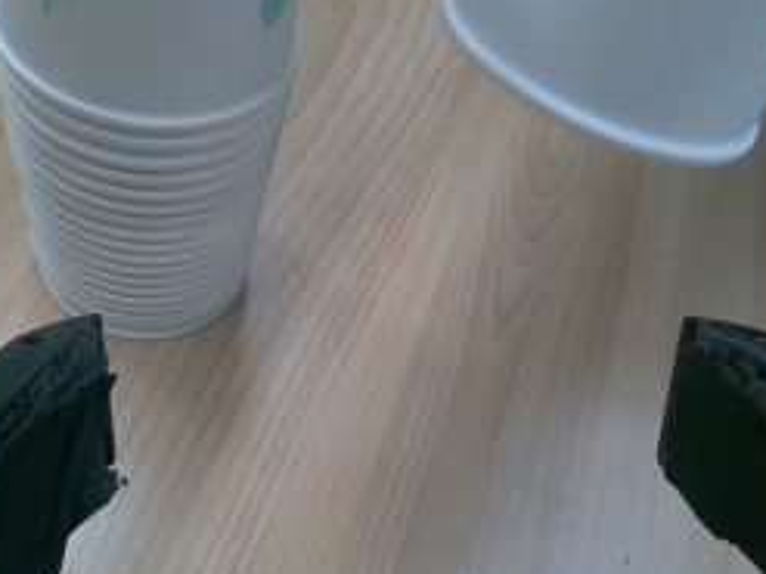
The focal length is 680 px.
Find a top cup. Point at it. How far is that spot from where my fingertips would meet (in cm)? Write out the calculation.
Where the fingertips would meet: pixel (376, 386), depth ~ 11.4 cm
Top cup: pixel (153, 41), depth ~ 13.0 cm
Ahead = object depth - fingertip depth = 13.0 - 11.4 = 1.6 cm
Right of the fingertips ~ -4.2 cm
Down from the fingertips ~ -6.6 cm
Distance = sqrt(ahead**2 + right**2 + down**2) = sqrt(1.6**2 + (-4.2)**2 + (-6.6)**2) = 8.0 cm
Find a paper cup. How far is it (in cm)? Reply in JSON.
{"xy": [655, 54], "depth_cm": 10.9}
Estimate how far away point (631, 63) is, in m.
0.11
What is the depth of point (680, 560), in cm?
22.8
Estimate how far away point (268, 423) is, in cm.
21.8
